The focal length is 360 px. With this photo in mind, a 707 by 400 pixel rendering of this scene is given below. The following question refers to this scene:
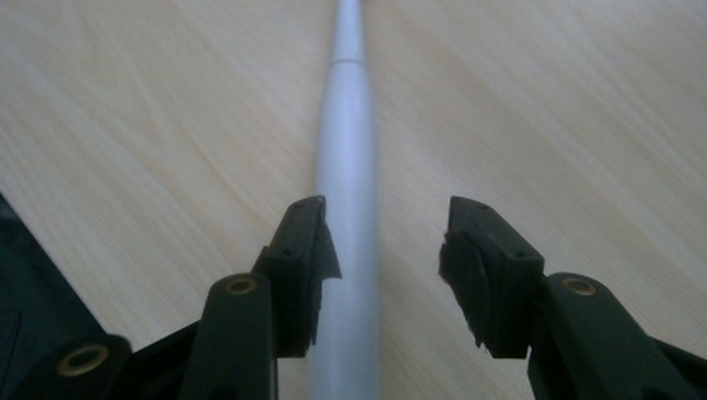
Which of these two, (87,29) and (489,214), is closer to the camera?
(489,214)

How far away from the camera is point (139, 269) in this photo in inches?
5.92

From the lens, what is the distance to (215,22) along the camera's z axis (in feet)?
0.567

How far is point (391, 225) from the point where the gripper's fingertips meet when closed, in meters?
0.046

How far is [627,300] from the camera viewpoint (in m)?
0.155

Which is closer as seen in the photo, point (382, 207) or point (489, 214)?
point (489, 214)

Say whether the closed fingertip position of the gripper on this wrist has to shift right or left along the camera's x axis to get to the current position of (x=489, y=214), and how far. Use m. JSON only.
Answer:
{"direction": "right", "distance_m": 0.025}

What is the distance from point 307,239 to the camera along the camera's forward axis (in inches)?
3.11

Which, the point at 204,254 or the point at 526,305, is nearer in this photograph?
the point at 526,305

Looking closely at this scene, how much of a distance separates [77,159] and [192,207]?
56mm

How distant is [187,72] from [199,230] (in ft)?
0.245

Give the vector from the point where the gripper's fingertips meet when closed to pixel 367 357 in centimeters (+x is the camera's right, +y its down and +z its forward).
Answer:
(-0.4, 4.1, 0.1)

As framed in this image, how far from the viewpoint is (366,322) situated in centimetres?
11.7

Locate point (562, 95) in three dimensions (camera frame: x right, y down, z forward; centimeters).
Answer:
(10.1, -5.1, 17.2)

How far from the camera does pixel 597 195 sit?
0.164 meters

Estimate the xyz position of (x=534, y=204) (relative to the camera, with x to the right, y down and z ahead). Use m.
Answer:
(0.082, 0.001, 0.162)

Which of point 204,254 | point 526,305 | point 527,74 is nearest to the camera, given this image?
point 526,305

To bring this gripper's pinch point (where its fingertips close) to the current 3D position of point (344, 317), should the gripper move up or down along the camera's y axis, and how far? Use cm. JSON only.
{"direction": "down", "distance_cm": 2.8}

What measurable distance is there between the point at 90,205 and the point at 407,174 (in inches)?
5.44

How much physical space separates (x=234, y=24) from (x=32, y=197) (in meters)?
0.118

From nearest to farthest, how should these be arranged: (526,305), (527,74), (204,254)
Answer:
(526,305), (204,254), (527,74)

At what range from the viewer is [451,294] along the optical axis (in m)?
0.153

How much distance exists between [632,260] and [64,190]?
0.822 feet

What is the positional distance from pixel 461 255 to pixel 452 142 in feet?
0.287

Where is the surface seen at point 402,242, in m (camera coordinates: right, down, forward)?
(0.022, 0.018, 0.156)

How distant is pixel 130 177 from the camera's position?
6.19 inches

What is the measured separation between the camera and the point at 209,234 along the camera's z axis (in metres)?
0.154
